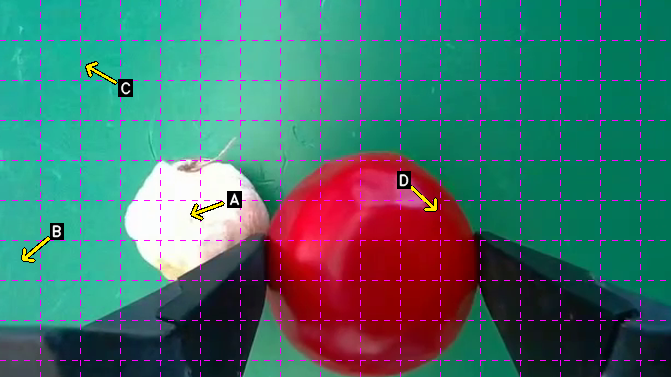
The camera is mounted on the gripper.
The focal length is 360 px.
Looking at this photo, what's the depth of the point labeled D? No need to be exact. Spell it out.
nine centimetres
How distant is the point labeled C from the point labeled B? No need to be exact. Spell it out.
eight centimetres
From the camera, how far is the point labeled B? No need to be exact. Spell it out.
fourteen centimetres
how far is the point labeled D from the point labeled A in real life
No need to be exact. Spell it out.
seven centimetres
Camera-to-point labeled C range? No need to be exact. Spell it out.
fourteen centimetres
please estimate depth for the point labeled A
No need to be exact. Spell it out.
ten centimetres
